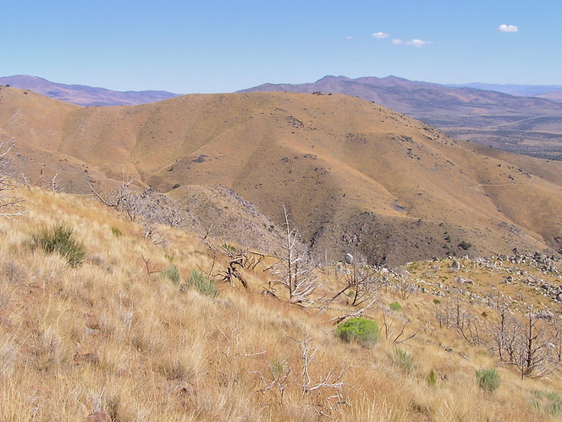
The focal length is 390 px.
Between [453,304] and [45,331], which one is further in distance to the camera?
[453,304]

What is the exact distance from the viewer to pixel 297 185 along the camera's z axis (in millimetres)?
67624

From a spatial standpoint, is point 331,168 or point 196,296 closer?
point 196,296

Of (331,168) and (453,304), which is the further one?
(331,168)

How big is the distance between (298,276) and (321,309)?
107 inches

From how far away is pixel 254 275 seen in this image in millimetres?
11773

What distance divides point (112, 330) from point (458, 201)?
2877 inches

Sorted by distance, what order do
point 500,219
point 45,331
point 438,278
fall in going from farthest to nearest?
point 500,219
point 438,278
point 45,331

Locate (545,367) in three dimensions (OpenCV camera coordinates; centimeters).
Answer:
(820, 485, 1228)

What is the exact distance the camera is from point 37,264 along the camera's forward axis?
4942 mm

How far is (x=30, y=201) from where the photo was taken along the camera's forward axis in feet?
33.9

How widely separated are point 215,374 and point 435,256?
48.7m

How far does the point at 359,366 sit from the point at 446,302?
59.8ft

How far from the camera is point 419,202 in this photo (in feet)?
212

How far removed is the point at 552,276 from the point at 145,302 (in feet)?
96.3

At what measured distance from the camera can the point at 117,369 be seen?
318 centimetres

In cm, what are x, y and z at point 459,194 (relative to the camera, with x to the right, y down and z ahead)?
(3243, -295, 7279)

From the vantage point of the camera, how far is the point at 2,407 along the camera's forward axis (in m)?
2.19

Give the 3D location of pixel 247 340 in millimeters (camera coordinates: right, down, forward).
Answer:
(-395, 1523, 4599)

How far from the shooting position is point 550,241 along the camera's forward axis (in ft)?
213

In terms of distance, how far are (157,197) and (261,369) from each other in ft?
115

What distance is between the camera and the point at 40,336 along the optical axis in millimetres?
3291

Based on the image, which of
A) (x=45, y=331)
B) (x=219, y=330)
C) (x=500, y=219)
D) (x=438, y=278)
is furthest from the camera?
(x=500, y=219)
